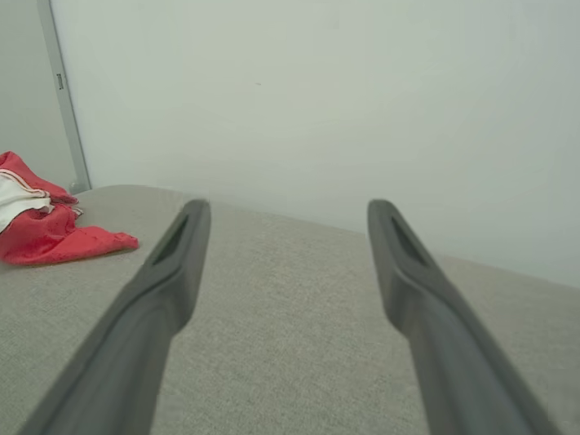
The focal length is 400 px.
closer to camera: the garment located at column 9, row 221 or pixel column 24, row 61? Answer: garment located at column 9, row 221
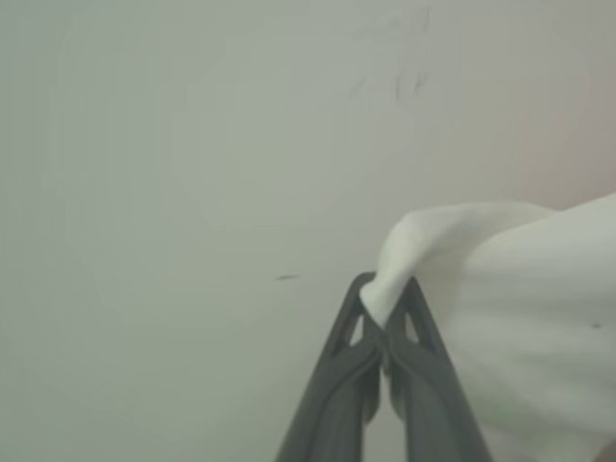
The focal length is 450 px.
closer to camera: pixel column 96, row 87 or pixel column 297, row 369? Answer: pixel column 96, row 87
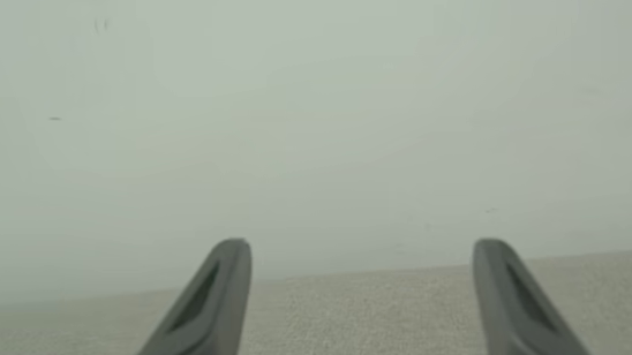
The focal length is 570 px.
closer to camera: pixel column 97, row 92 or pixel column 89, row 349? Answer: pixel column 89, row 349
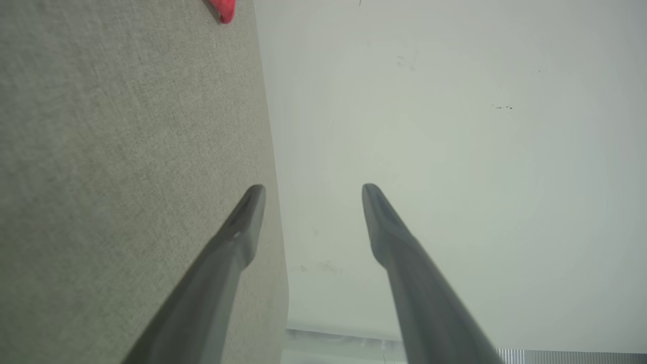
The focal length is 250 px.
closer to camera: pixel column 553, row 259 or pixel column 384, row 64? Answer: pixel column 384, row 64
